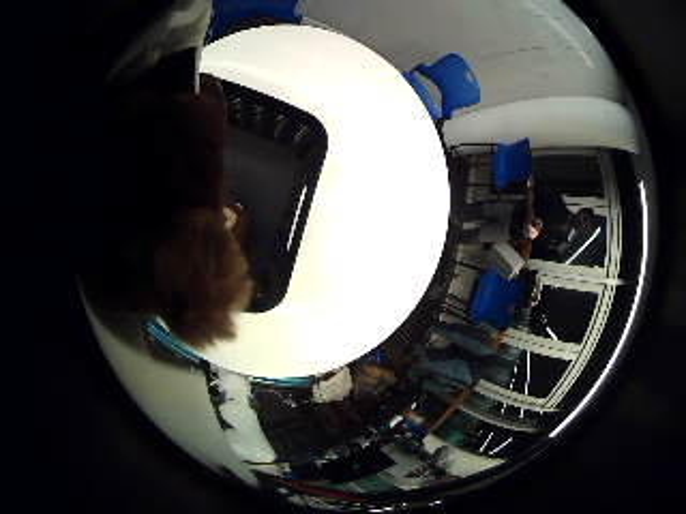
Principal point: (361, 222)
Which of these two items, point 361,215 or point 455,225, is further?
point 455,225

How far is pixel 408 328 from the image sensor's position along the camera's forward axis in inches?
69.96

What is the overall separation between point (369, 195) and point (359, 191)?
35 millimetres

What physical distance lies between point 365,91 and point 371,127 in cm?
12.2

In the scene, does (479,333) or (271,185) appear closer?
(271,185)

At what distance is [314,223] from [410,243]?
0.332 metres

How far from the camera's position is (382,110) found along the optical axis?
43.5 cm

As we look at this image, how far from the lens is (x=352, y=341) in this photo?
1.407ft

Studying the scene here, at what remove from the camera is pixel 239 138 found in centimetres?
24.9

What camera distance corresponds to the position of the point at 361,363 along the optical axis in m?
1.073

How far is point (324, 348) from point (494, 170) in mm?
1809

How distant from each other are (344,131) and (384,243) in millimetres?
325

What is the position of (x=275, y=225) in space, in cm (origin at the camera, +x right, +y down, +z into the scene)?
(-17.8, 1.7, 30.2)

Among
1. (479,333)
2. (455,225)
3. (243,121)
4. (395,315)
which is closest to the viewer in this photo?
(243,121)

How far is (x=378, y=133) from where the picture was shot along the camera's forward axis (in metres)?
0.433

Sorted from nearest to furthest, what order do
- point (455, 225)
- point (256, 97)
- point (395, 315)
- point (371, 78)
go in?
point (256, 97), point (371, 78), point (395, 315), point (455, 225)

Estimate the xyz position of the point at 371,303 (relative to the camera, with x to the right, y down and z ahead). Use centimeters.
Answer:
(2.6, 26.2, 46.0)

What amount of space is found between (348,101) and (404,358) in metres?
2.888

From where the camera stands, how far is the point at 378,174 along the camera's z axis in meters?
0.441

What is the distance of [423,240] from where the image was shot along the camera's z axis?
57.1 centimetres

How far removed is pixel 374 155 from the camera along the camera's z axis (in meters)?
0.429

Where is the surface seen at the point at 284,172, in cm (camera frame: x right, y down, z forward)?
(-16.4, -9.3, 30.6)

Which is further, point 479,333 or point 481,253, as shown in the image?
point 481,253
